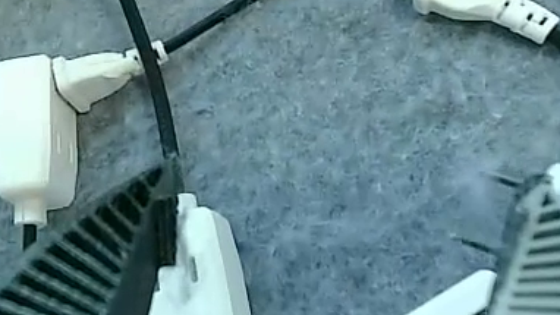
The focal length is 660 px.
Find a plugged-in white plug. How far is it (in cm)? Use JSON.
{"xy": [94, 75], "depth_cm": 25.9}
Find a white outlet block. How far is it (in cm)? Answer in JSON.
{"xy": [35, 138], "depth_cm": 24.0}
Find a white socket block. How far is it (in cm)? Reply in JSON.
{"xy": [197, 306], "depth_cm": 19.9}
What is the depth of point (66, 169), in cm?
24.9
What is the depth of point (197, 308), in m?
0.199
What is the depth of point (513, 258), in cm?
9.7
